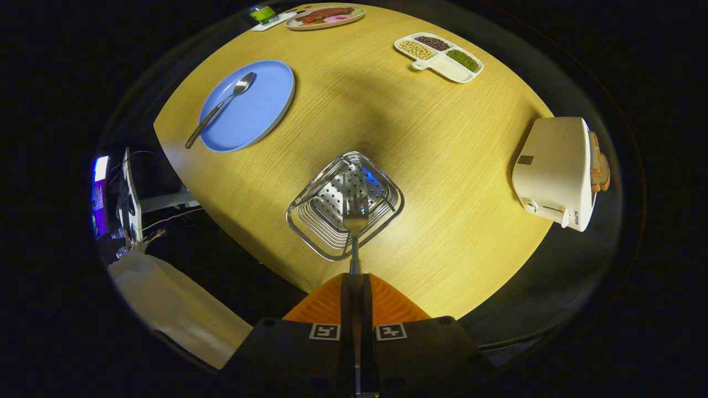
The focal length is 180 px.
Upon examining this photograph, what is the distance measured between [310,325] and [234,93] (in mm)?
383

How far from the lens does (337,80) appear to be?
0.21m

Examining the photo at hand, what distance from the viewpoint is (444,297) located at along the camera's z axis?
280 millimetres

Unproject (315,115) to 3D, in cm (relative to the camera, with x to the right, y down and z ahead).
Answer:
(-6.2, -15.1, 22.6)

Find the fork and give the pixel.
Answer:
(355, 232)

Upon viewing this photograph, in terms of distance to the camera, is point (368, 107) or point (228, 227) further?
point (228, 227)

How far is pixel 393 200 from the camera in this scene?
238 mm

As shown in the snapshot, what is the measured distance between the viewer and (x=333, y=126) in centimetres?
22.9

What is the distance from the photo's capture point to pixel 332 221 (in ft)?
0.81

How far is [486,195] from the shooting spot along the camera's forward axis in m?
0.24

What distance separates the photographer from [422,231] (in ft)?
0.83

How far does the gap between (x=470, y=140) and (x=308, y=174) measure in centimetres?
25.6

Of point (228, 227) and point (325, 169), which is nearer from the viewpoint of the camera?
point (325, 169)

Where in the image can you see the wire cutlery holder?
[344, 204]

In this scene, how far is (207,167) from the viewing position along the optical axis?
24.0cm

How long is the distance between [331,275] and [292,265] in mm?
66

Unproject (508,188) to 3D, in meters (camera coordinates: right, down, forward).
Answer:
(0.267, -0.036, 0.242)

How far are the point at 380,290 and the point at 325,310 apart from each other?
0.04 m

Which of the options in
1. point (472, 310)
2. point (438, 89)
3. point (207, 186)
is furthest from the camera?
point (472, 310)
